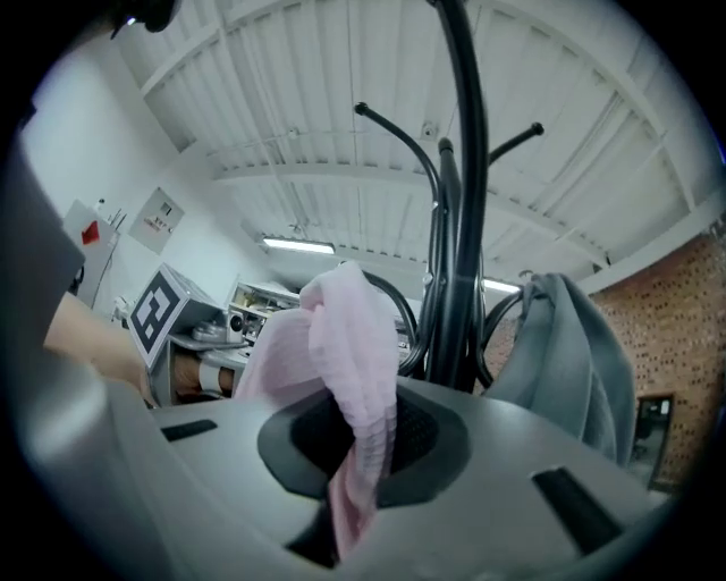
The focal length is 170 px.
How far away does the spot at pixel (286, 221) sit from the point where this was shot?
2.51 metres.

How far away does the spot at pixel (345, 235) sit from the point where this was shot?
2.54 metres.

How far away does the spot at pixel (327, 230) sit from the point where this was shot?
2.52 metres.

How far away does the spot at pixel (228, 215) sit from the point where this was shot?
2.14 metres.

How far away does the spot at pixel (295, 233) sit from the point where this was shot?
2.80 metres.

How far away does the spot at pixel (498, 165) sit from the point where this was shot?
1.00 metres.

